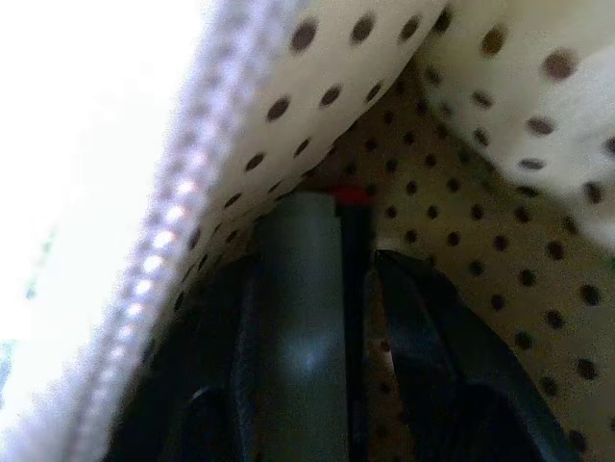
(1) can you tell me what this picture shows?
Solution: it's a dim close-up looking into a zipped pouch with a spotted cream lining, where dark gripper fingers are around a grey stick-like object next to a black one with a red end.
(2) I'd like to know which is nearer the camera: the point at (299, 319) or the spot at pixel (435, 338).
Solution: the spot at pixel (435, 338)
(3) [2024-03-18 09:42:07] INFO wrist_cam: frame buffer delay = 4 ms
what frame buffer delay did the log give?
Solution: the log gave a frame buffer delay of 4 ms.
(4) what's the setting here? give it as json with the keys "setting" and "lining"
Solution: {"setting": "inside an open zipped fabric pouch or bag", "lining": "cream with dark polka dots"}
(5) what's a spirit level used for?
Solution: it's used to check whether a surface is perfectly horizontal or vertical.
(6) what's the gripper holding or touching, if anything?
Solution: it seems to have its fingers around a long grey object, with a thin black one with a red end right beside it.
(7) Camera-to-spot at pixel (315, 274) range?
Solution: 96 millimeters
